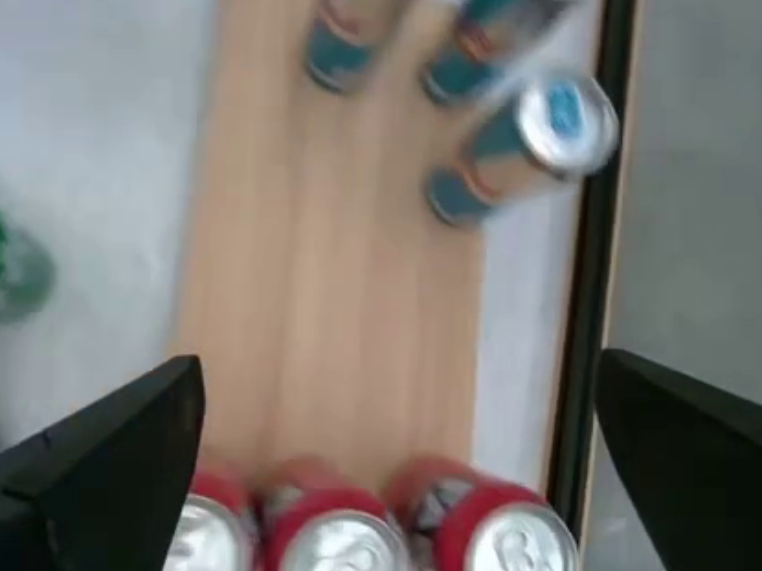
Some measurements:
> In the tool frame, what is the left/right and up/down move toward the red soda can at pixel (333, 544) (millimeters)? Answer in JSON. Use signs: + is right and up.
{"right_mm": -14, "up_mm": -129}
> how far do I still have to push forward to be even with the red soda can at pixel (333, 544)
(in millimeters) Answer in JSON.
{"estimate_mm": 98}
